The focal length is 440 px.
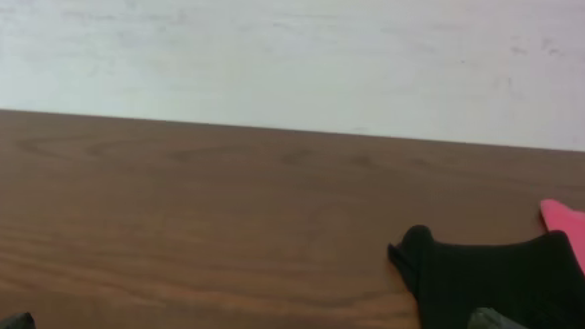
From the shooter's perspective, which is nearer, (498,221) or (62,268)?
(62,268)

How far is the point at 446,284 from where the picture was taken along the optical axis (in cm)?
35.0

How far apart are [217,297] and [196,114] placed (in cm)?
33.9

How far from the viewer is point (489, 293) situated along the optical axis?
34.6cm

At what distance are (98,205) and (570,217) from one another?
0.47m

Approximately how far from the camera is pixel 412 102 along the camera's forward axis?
605mm

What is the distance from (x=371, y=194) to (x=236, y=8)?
282 mm

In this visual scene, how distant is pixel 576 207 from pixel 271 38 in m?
0.40

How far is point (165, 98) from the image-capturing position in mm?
594

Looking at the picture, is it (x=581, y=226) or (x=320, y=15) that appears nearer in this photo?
(x=581, y=226)

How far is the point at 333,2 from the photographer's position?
1.793ft

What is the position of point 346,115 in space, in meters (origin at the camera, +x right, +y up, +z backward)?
(0.072, 0.066, -0.610)

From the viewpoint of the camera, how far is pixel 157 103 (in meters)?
0.60

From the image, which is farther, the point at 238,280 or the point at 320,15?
the point at 320,15

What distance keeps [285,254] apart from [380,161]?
0.751ft

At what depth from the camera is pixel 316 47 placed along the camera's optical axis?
1.865ft

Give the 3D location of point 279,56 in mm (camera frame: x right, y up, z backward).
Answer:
(-19, 139, -572)

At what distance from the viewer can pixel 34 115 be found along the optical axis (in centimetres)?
58.9

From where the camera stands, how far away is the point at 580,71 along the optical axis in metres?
0.60

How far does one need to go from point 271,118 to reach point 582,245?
14.83 inches

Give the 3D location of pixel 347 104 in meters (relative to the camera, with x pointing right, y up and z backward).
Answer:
(0.072, 0.080, -0.603)

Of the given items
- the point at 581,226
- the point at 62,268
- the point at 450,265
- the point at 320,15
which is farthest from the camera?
the point at 320,15

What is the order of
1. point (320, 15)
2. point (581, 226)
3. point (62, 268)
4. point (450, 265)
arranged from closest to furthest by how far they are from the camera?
point (62, 268), point (450, 265), point (581, 226), point (320, 15)
